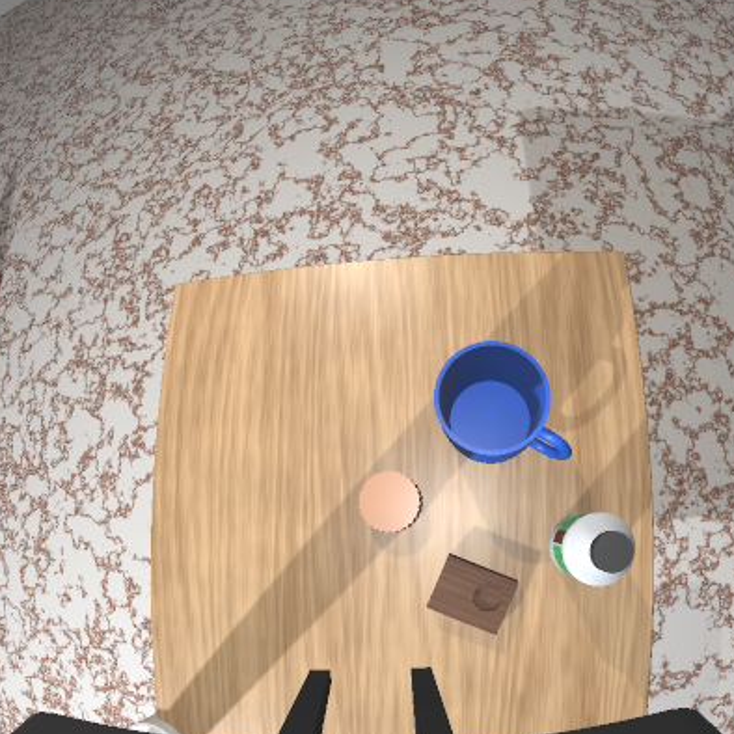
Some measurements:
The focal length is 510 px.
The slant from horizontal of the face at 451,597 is 0°.
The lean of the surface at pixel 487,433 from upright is 90°.
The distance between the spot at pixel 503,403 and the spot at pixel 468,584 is 17.5 cm.
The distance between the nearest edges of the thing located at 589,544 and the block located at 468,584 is 3.8 cm.
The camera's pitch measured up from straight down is 21°.
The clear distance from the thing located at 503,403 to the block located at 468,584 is 8.8 cm.
